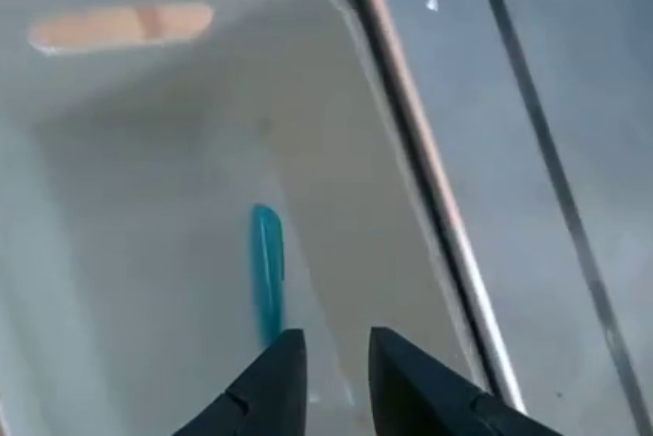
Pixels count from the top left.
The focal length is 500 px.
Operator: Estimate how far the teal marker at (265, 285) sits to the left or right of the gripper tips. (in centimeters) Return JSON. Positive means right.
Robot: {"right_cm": -2.4}
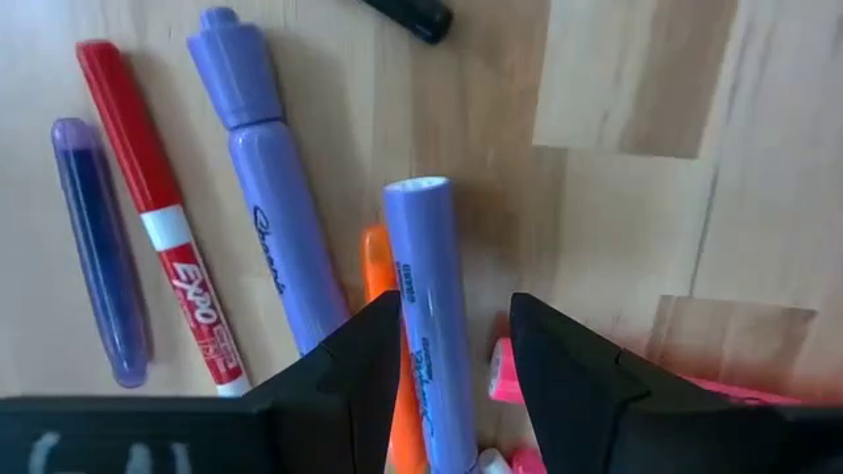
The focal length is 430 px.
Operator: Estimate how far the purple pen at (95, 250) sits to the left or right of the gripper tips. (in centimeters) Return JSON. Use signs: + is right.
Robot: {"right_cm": -11.2}
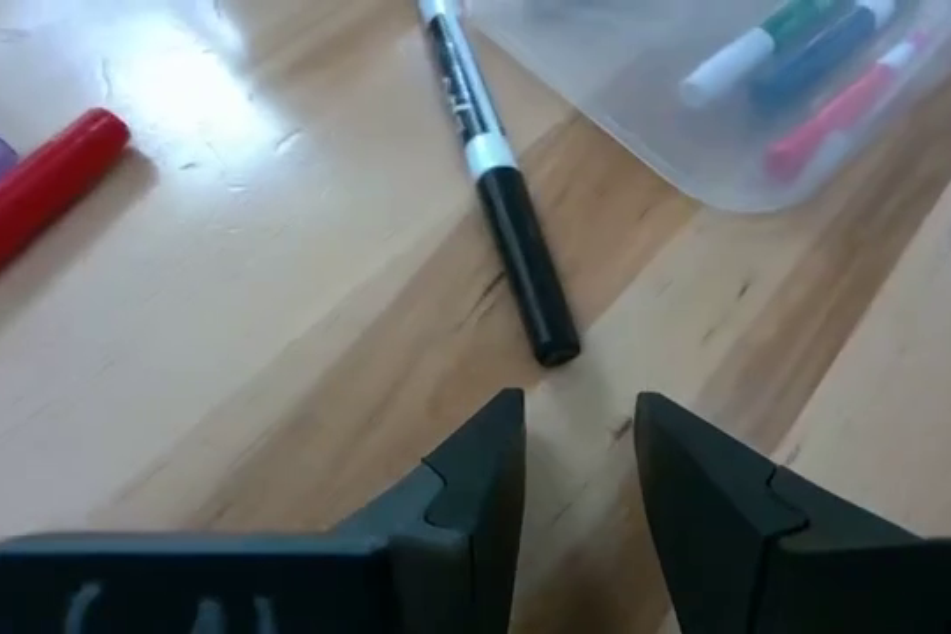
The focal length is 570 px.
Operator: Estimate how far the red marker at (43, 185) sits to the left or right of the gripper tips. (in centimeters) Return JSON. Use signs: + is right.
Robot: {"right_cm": -12.2}
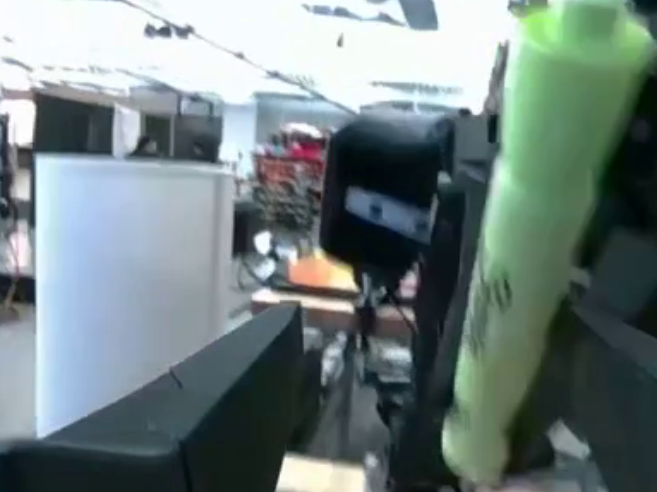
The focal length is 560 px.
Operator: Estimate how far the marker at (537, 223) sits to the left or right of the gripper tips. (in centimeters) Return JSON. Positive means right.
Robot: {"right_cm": 1.4}
